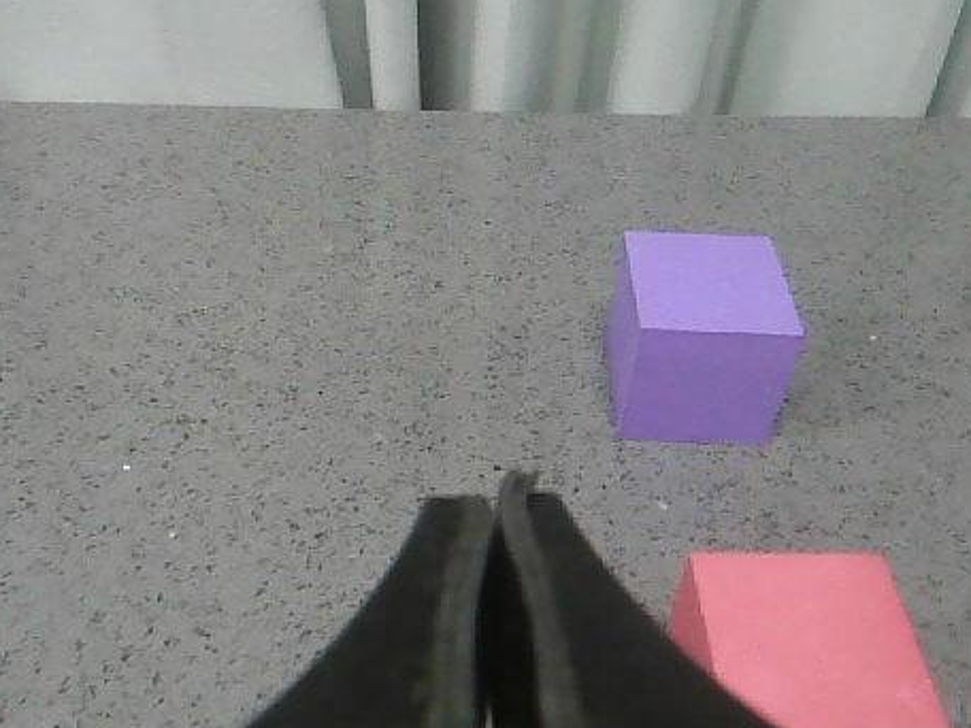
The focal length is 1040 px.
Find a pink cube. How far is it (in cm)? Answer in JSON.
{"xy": [808, 635], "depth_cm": 28.7}
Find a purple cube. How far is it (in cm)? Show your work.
Position in the image: (708, 328)
Edges: (702, 442), (711, 235)
Size in the image = sqrt((711 - 702)^2 + (442 - 235)^2) = 207 px
Physical size ≈ 8.3 cm
Depth = focal length * physical size / size in the image = 1040 * 8.3 / 207 = 41.7 cm
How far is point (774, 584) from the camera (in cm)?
29.9
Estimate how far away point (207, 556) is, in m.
0.37
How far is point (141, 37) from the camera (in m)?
0.58
